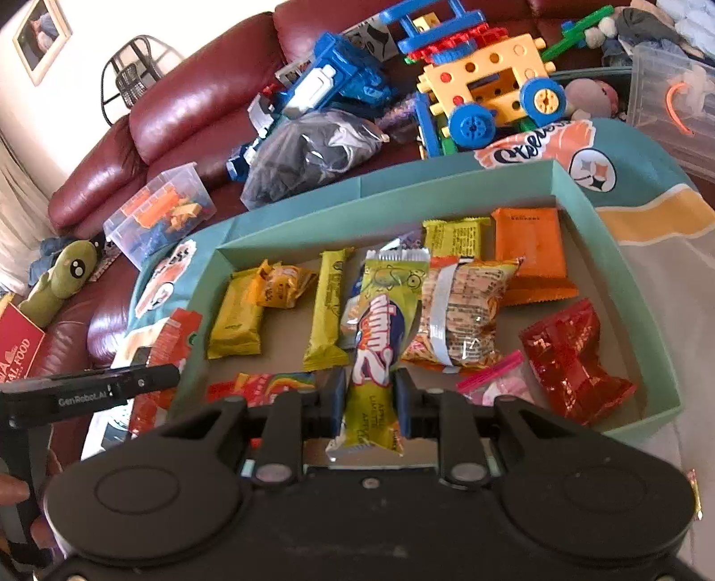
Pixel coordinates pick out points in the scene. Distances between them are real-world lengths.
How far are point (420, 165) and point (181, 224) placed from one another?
0.580 metres

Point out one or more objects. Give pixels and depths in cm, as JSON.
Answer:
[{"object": "slim yellow bar", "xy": [331, 309], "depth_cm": 27.6}, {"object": "green-yellow candy bar", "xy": [380, 340], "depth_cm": 14.1}, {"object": "peanut bag", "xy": [463, 313], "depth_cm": 18.8}]

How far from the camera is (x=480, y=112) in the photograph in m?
0.398

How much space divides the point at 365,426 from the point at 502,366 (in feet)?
0.331

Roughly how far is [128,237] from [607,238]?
815 mm

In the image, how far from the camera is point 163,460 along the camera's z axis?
5.2cm

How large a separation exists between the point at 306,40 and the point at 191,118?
46.1 centimetres

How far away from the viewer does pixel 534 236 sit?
0.245 meters

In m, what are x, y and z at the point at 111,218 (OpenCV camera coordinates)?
(-0.804, -0.241, 0.787)

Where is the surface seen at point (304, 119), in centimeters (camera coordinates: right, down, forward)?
(-12.5, -34.2, 57.1)

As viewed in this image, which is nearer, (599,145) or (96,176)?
(599,145)

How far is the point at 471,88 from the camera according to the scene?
0.411m

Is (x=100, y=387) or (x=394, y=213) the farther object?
(x=394, y=213)

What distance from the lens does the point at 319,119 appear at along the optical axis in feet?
1.832

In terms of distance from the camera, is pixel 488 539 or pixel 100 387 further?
pixel 100 387

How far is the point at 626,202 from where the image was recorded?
0.263m

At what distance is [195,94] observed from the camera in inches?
32.61

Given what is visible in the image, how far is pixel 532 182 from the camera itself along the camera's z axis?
269 millimetres
